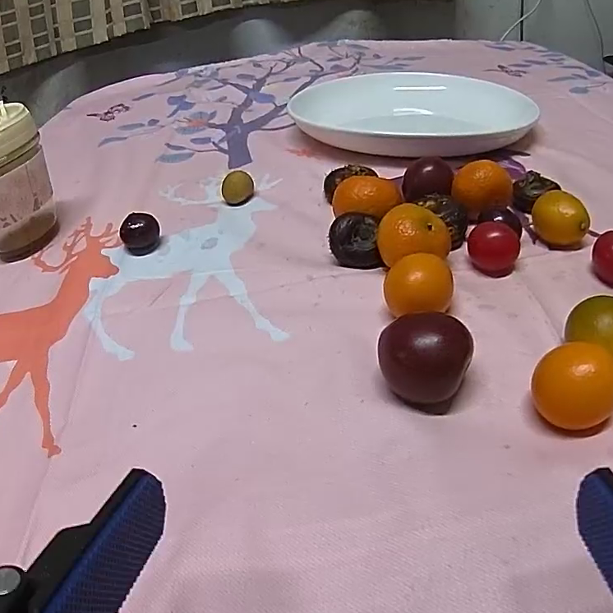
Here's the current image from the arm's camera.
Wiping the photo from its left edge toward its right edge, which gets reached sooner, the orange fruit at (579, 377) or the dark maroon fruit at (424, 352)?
The dark maroon fruit.
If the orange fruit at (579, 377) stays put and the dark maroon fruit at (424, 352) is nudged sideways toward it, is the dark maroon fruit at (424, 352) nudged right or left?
Right.
